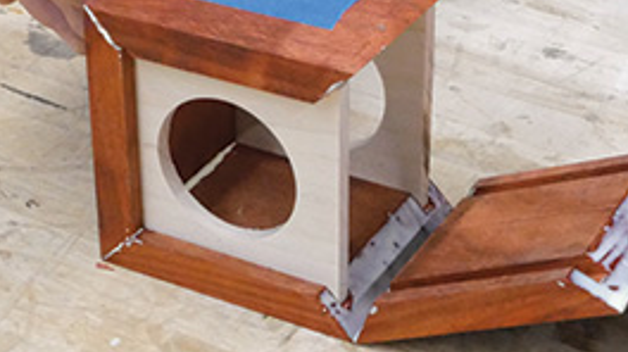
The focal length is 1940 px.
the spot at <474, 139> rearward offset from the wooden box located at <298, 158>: 0.099 m
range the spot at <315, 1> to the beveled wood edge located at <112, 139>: 0.069 m
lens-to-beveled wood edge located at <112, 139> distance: 0.527 m
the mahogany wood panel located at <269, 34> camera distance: 0.496 m
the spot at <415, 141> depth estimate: 0.554 m
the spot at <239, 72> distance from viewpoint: 0.497 m
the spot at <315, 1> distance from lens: 0.510 m
